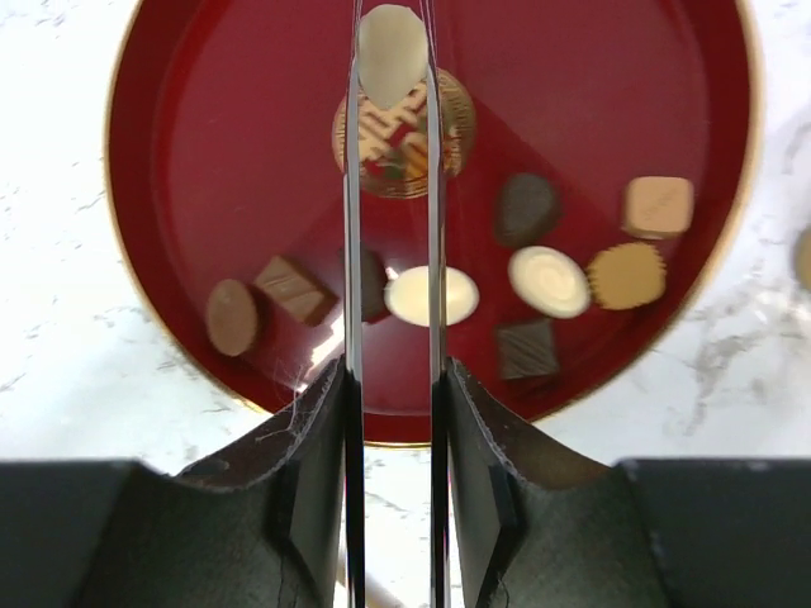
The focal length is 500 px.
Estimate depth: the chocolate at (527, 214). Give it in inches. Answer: About 8.6 inches.
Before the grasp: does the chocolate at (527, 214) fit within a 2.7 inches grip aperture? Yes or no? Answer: yes
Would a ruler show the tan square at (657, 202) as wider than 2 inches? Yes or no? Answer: no
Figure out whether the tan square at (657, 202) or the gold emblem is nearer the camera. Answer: The tan square is in front.
